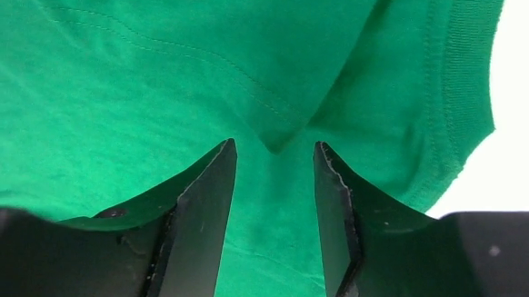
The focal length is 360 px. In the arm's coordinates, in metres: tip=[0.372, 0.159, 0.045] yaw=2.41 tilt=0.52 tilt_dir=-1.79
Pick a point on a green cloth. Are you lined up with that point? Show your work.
Green cloth: pixel (176, 20)
Going straight down, the gripper lands at: (287, 127)
Gap right in the picture ≈ -0.051 m
Gap up in the picture ≈ 0.047 m
Picture right, in the arm's axes = (cos(yaw), sin(yaw)) = (cos(2.41), sin(2.41)) = (-0.744, 0.668)
Picture up, in the arm's axes = (-sin(yaw), cos(yaw)) = (-0.668, -0.744)
Move = gap right × picture right + gap up × picture up = -0.051 × (-0.744, 0.668) + 0.047 × (-0.668, -0.744) = (0.007, -0.069) m
Goal = tip + move = (0.372, 0.159) + (0.007, -0.069) = (0.379, 0.090) m
Distance to move = √(0.007² + (-0.069)²) = 0.069 m
Lined up (within 0.02 m)? 0.069 ≥ 0.02, so no
